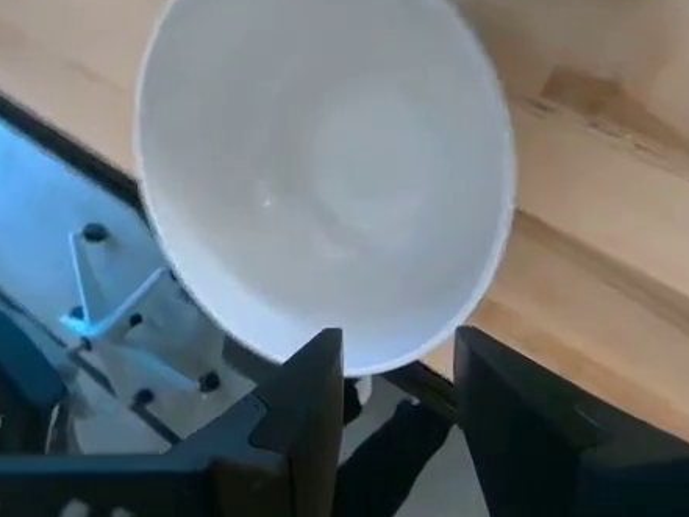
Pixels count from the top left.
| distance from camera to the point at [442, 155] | 8.0in |
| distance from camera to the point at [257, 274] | 8.9in |
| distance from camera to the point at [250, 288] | 8.7in |
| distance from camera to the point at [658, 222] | 7.3in |
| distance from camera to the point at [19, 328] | 51.0in |
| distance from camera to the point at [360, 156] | 9.0in |
